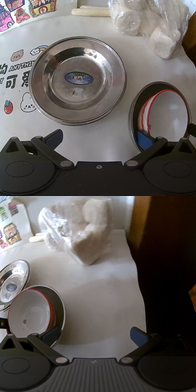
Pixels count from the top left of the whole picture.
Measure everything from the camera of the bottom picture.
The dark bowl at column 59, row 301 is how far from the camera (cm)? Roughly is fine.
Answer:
It's about 17 cm away.
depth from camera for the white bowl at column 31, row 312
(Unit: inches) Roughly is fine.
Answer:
6 in or so.
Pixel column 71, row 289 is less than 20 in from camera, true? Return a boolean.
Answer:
True
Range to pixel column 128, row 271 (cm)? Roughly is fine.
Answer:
Maybe 26 cm.
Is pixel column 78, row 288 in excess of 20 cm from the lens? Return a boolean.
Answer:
True
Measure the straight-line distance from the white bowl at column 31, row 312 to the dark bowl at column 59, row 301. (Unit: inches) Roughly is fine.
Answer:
Best guess: 2 in.
